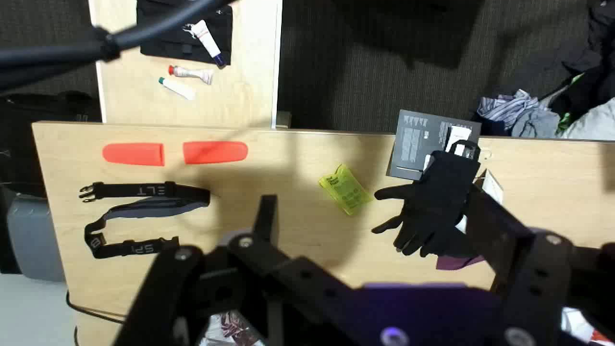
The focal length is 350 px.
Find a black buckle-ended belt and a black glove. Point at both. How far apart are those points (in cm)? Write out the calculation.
Black buckle-ended belt: at (174, 200), depth ≈ 67.8 cm
Black glove: at (434, 196), depth ≈ 65.8 cm
Gap in the image plane ≈ 49.3 cm
Depth gap = 67.8 - 65.8 = 2.0 cm
Straight-line distance = √(gap in the image plane² + depth gap²) = √(49.3² + 2.0²) = 49.3 cm
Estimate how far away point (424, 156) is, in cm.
66.3
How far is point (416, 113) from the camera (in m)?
0.656
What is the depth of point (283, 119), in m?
1.249
